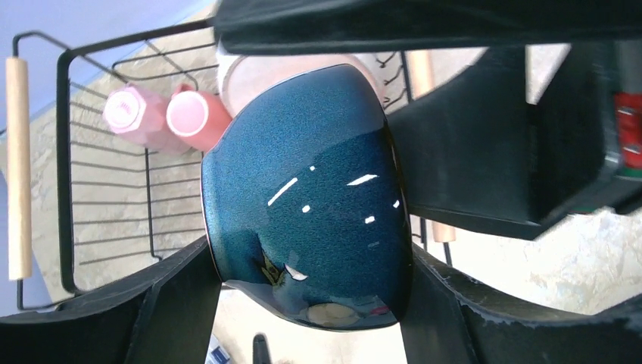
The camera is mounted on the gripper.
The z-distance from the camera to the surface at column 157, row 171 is 0.546 meters.
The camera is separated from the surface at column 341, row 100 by 0.111 meters.
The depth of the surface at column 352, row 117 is 0.109 meters.
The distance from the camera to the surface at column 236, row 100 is 0.407 meters.
